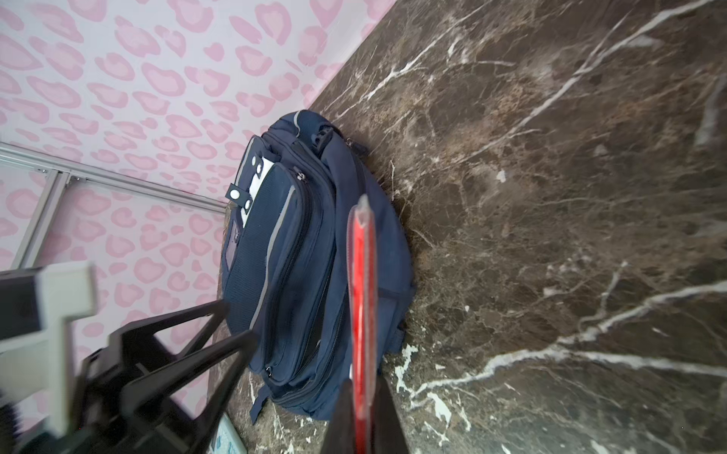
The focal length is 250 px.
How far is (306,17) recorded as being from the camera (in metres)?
0.451

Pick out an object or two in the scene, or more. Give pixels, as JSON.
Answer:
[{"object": "flat red packet", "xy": [362, 275]}]

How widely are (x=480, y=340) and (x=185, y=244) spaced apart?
90.0cm

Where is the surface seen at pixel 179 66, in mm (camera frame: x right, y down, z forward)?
(-358, -298, 504)

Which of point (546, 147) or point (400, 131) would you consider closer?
point (546, 147)

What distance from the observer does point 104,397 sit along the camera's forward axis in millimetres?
167

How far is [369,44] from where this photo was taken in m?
0.439

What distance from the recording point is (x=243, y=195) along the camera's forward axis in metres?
0.431

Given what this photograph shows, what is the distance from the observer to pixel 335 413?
72mm

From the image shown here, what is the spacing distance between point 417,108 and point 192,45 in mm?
444

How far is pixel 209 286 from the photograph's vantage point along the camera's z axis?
32.75 inches

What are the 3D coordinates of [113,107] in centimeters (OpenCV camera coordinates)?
(-54.8, -24.9, 56.4)

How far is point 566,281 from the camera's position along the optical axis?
19.0 centimetres

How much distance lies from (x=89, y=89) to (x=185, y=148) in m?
0.197

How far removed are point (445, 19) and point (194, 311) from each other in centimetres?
42.7

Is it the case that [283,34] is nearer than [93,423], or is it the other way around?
[93,423]

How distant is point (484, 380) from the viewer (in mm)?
216

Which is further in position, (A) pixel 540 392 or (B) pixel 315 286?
(B) pixel 315 286
